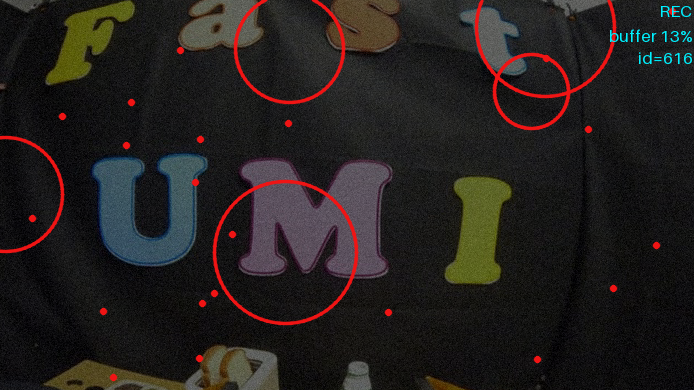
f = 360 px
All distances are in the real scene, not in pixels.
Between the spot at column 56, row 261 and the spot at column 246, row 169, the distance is 23.3 inches.
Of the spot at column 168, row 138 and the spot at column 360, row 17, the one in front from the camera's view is the spot at column 168, row 138.
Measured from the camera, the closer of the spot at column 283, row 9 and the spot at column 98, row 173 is the spot at column 98, row 173.
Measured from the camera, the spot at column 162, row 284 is 30.8 inches away.
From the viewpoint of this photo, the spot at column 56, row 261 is 26.8 inches away.
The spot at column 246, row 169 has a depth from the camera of 33.0 inches.
